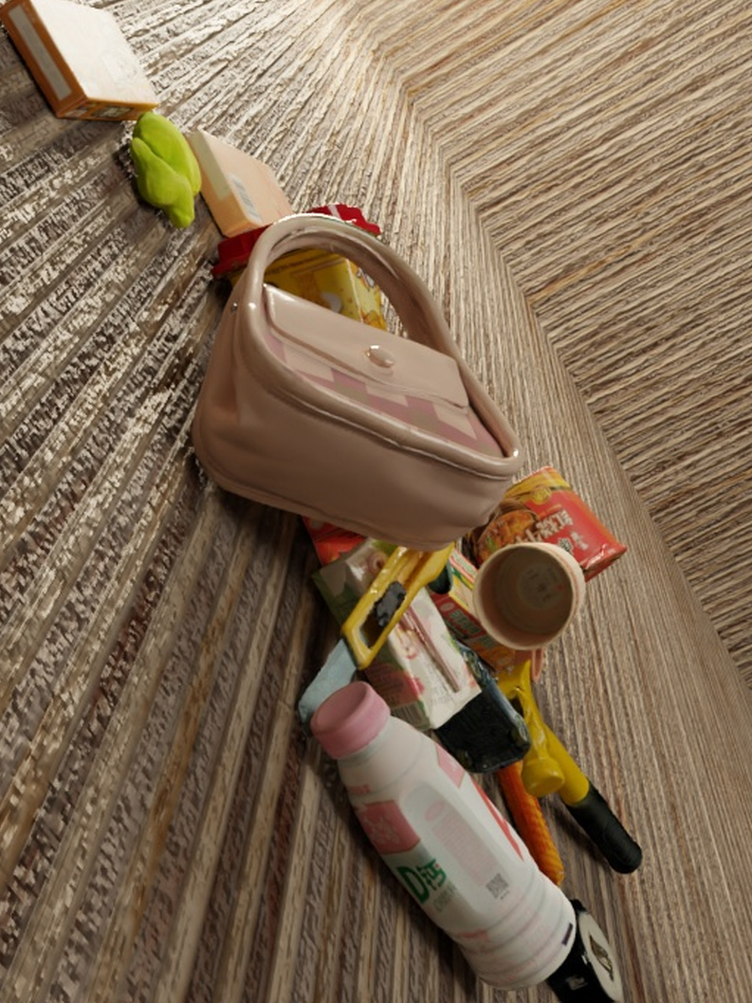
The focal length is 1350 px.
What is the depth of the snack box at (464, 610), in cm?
112.5
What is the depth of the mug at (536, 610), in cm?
111.1
